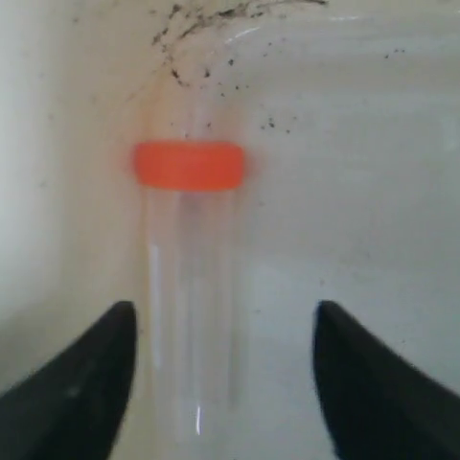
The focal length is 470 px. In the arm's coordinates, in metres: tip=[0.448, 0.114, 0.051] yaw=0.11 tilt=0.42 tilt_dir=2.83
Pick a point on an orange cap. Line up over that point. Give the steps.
Orange cap: pixel (175, 165)
Spot straight below the gripper: (273, 280)
Offset right in the picture ~ -0.026 m
Offset up in the picture ~ 0.040 m
Picture right, in the arm's axes = (cos(yaw), sin(yaw)) = (cos(0.11), sin(0.11)) = (0.994, 0.110)
Picture up, in the arm's axes = (-sin(yaw), cos(yaw)) = (-0.110, 0.994)
Move = offset right * picture right + offset up * picture up = -0.026 * (0.994, 0.110) + 0.040 * (-0.110, 0.994) = (-0.030, 0.037) m
New position = tip + move = (0.448, 0.114) + (-0.030, 0.037) = (0.418, 0.151) m
Distance to move = sqrt((-0.030)**2 + 0.037**2) = 0.048 m
Lined up before moving (within 0.02 m)? 0.048 >= 0.02, so no
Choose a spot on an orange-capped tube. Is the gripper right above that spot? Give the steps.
Orange-capped tube: pixel (190, 179)
Spot straight below the gripper: (273, 280)
Offset right in the picture ~ -0.021 m
Offset up in the picture ~ 0.037 m
Picture right, in the arm's axes = (cos(yaw), sin(yaw)) = (cos(0.11), sin(0.11)) = (0.994, 0.110)
Picture up, in the arm's axes = (-sin(yaw), cos(yaw)) = (-0.110, 0.994)
Move = offset right * picture right + offset up * picture up = -0.021 * (0.994, 0.110) + 0.037 * (-0.110, 0.994) = (-0.025, 0.034) m
New position = tip + move = (0.448, 0.114) + (-0.025, 0.034) = (0.423, 0.148) m
Distance to move = sqrt((-0.025)**2 + 0.034**2) = 0.042 m
Lined up (within 0.02 m)? 0.042 >= 0.02, so no
